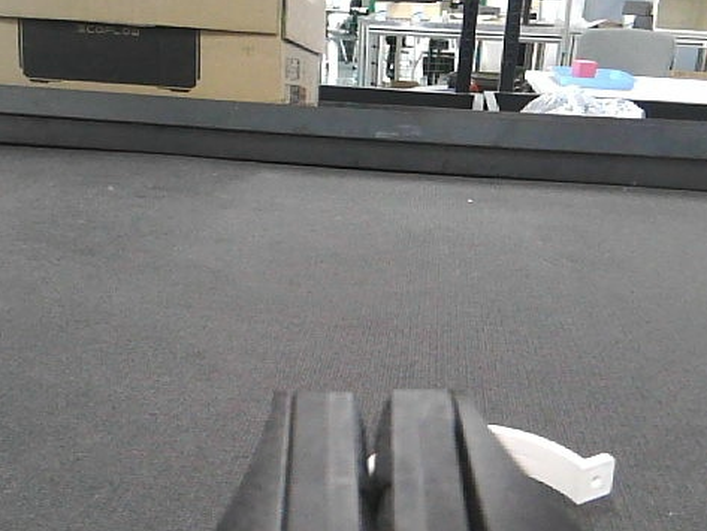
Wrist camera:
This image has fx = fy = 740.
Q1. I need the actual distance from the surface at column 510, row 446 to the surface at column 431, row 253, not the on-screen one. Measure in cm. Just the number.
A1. 30.9

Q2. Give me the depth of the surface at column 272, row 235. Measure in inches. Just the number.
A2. 27.7

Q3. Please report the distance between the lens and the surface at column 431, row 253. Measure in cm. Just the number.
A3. 67.2

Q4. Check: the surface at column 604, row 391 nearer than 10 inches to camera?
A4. no

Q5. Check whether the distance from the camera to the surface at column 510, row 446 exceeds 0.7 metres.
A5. no

